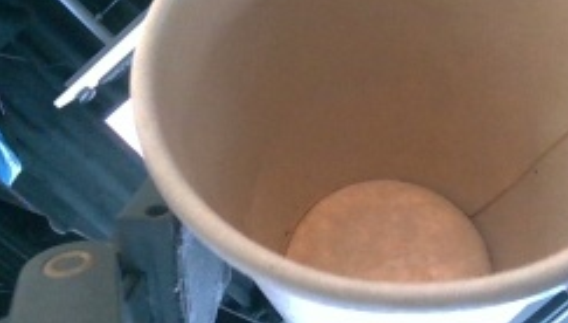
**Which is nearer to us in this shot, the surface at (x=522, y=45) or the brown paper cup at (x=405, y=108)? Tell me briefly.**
Looks like the surface at (x=522, y=45).

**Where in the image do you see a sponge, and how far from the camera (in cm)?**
I don't see any sponge in this image.

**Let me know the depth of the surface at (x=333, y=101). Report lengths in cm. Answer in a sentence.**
The depth is 13.1 cm.

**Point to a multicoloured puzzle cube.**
I can't spot any multicoloured puzzle cube.

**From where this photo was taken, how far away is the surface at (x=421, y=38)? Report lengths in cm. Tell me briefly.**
About 11.0 cm.

